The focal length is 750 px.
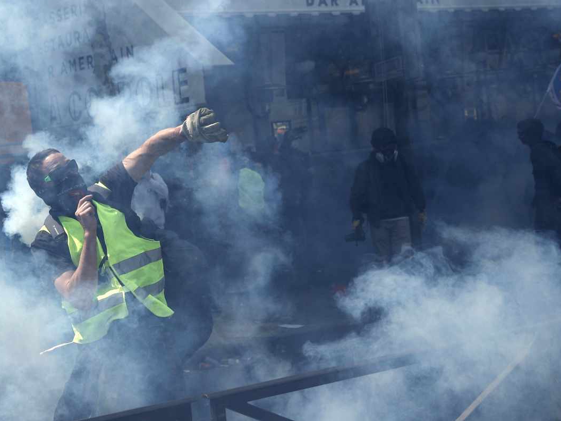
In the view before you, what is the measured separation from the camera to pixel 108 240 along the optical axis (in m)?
2.86

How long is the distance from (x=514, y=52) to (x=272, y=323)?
5490mm

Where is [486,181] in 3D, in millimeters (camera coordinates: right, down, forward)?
(2666, -373, 9728)

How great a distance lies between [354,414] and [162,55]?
2.65 metres

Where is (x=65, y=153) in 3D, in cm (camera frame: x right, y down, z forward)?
(-128, -34, 443)

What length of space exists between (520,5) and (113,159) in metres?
4.82

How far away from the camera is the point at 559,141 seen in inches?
386

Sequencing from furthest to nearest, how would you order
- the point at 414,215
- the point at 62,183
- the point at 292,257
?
the point at 292,257 → the point at 414,215 → the point at 62,183

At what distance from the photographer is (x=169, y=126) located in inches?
190

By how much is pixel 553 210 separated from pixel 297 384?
4787mm

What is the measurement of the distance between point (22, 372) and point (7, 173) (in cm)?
289

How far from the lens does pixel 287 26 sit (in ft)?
26.3

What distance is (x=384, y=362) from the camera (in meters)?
2.49

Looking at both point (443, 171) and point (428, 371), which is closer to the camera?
point (428, 371)

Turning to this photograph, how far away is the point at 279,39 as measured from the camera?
323 inches

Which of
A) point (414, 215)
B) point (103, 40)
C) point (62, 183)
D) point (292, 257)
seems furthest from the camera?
point (292, 257)

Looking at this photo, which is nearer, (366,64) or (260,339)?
(260,339)

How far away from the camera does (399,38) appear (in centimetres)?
545

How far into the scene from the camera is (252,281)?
23.9 feet

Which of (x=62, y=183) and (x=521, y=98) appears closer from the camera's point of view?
(x=62, y=183)

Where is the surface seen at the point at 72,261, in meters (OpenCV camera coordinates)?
(-0.82, 0.20, 2.90)

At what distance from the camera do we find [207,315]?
10.2ft

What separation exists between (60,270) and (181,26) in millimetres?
2773
